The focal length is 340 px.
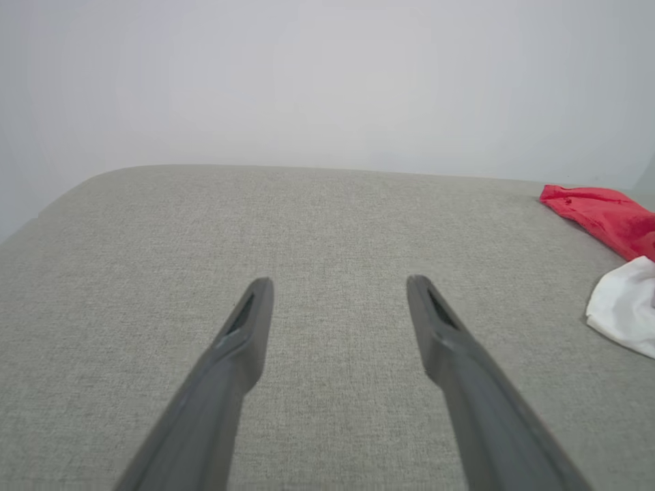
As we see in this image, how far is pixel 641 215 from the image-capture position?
0.325 m

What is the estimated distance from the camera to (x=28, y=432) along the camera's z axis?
0.183m

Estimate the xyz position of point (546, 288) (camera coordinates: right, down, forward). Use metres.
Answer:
(0.181, 0.036, 0.271)

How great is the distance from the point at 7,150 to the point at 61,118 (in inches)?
4.85

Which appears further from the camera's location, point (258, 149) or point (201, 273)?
point (258, 149)

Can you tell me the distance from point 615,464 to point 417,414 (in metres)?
0.114

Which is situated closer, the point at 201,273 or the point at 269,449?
the point at 269,449

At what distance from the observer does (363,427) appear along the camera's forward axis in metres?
0.190

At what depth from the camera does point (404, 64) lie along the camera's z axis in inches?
20.52

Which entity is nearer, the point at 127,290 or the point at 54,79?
the point at 127,290

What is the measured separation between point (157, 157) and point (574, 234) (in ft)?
2.054

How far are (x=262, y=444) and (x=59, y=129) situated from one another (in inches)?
24.82

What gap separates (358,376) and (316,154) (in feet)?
1.518

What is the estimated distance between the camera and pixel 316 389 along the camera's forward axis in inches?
8.07

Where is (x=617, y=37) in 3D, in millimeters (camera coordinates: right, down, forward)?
(482, -348, 508)

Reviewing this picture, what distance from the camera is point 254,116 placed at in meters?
0.560

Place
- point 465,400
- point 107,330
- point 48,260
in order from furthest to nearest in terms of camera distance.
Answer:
1. point 48,260
2. point 107,330
3. point 465,400

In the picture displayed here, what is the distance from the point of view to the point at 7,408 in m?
0.193

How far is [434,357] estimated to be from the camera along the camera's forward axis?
81 millimetres

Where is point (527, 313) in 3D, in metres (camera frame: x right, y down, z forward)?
(0.153, 0.052, 0.251)

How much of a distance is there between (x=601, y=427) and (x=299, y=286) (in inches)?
8.53

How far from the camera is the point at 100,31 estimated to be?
47.7 cm

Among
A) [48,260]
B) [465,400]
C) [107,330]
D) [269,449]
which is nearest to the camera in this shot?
[465,400]
